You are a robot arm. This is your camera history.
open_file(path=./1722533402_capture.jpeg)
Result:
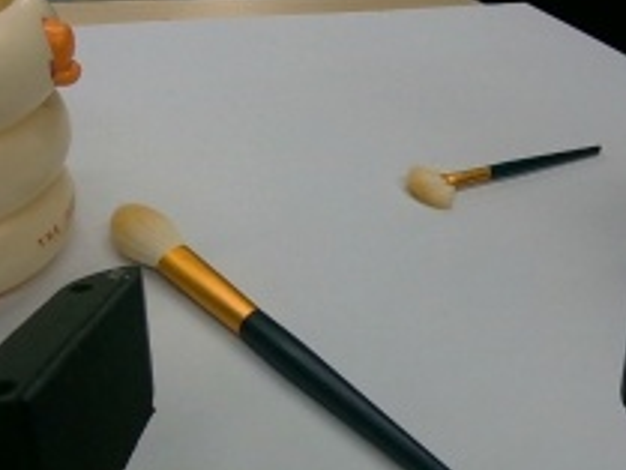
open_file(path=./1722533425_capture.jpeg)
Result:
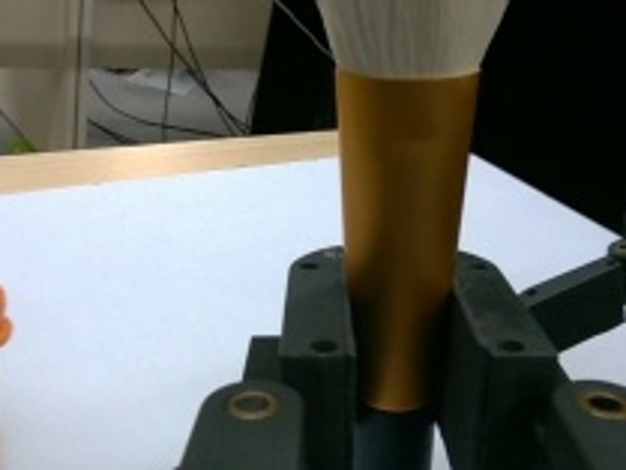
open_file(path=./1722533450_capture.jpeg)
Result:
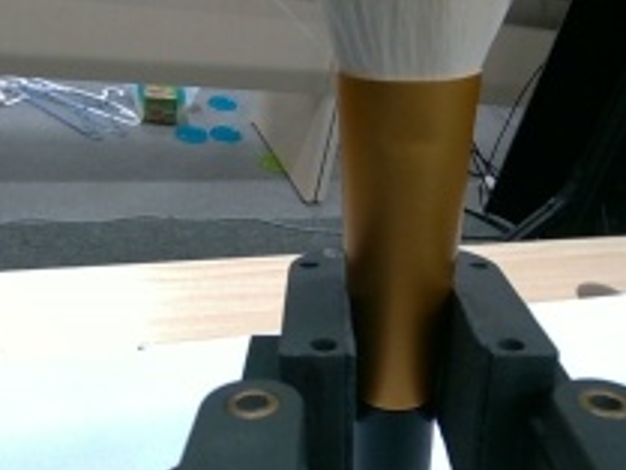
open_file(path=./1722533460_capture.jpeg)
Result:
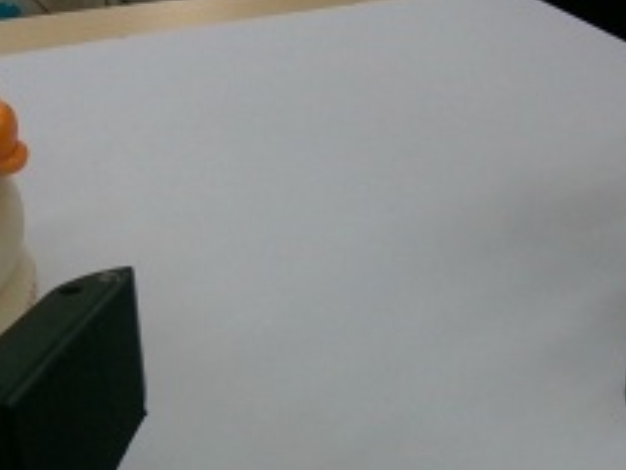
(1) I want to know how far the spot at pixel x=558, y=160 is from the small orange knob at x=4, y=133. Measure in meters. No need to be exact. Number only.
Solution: 0.32
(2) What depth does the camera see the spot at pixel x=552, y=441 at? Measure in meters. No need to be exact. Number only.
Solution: 0.23
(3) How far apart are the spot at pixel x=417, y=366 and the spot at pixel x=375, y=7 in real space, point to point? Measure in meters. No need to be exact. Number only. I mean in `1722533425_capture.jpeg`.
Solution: 0.05
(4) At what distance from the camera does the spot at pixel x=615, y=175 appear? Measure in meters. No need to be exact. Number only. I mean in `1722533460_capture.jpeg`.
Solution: 0.39
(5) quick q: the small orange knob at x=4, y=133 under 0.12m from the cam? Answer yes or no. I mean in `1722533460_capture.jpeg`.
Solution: No
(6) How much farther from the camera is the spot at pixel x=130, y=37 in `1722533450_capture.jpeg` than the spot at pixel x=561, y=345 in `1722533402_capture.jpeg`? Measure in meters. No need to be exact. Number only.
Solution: 1.20
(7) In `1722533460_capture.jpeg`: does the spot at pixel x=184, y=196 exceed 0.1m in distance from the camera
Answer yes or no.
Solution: Yes
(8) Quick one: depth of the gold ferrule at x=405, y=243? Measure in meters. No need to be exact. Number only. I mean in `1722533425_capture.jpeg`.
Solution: 0.08
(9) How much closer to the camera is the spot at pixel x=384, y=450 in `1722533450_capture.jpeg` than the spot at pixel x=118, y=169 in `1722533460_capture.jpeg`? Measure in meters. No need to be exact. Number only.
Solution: 0.23
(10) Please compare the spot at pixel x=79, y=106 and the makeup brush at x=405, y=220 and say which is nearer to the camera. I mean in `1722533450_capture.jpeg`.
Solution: makeup brush at x=405, y=220
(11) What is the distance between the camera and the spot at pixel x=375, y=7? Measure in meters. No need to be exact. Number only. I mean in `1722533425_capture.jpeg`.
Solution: 0.07
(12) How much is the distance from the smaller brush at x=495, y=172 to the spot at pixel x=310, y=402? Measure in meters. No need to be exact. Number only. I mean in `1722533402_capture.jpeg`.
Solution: 0.20
